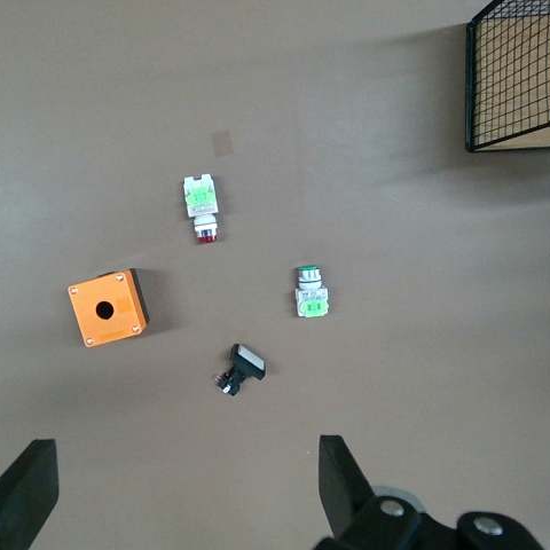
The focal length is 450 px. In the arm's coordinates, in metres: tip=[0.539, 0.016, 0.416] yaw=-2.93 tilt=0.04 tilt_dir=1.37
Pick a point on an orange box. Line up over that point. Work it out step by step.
Orange box: pixel (109, 308)
Spot straight below the gripper: (217, 285)
Gap right in the picture ≈ -0.131 m
Gap up in the picture ≈ -0.019 m
Picture right, in the arm's axes = (cos(yaw), sin(yaw)) = (cos(-2.93), sin(-2.93)) = (-0.978, -0.210)
Picture up, in the arm's axes = (-sin(yaw), cos(yaw)) = (0.210, -0.978)
Move = gap right × picture right + gap up × picture up = -0.131 × (-0.978, -0.210) + (-0.019) × (0.210, -0.978) = (0.124, 0.046) m
Target = tip + move = (0.539, 0.016) + (0.124, 0.046) = (0.663, 0.062) m
Length of the move = √(0.124² + 0.046²) = 0.132 m
Lined up to begin with (within 0.02 m)? 0.132 ≥ 0.02, so no
